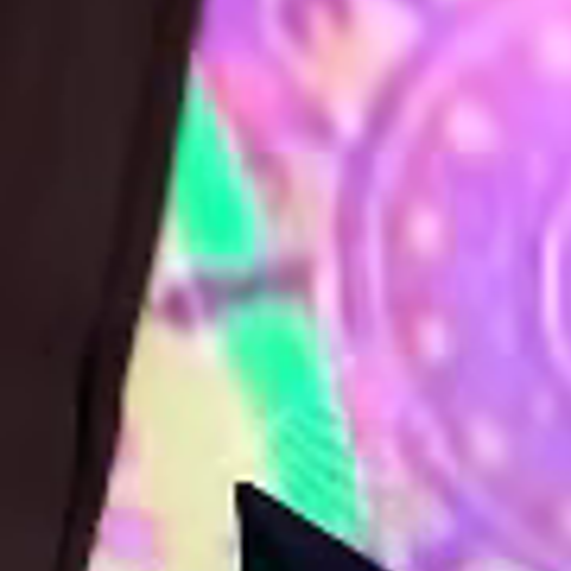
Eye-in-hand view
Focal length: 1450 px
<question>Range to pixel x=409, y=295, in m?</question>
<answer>0.287 m.</answer>
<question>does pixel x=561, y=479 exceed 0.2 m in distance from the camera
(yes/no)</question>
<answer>Yes.</answer>
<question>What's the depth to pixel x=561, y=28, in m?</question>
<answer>0.257 m.</answer>
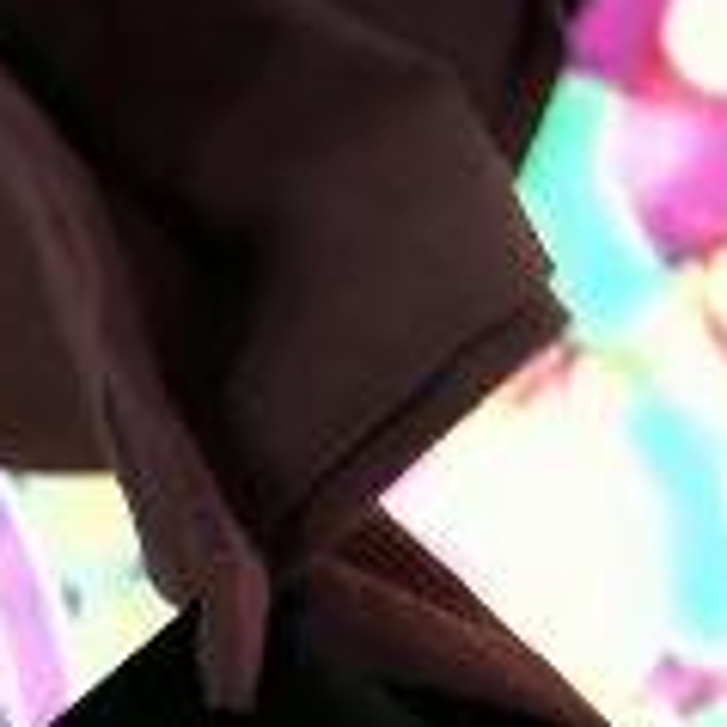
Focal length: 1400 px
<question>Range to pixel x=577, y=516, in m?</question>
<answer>0.268 m.</answer>
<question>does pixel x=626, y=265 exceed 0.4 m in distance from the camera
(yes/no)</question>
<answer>No.</answer>
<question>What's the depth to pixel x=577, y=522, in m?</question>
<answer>0.268 m.</answer>
